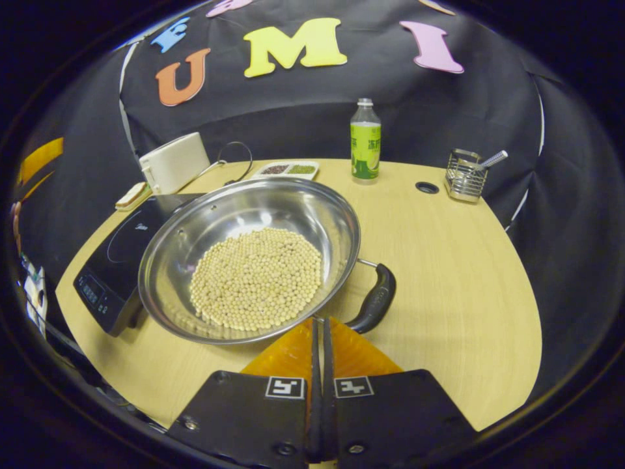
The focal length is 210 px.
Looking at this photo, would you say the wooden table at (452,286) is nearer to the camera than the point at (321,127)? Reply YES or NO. YES
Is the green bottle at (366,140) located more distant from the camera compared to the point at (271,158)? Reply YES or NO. NO
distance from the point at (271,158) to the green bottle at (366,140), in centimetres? 46.6 centimetres
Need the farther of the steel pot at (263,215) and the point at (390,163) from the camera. The point at (390,163)
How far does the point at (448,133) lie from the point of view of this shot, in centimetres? 50.4 centimetres
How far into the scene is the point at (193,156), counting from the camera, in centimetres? 56.0 centimetres
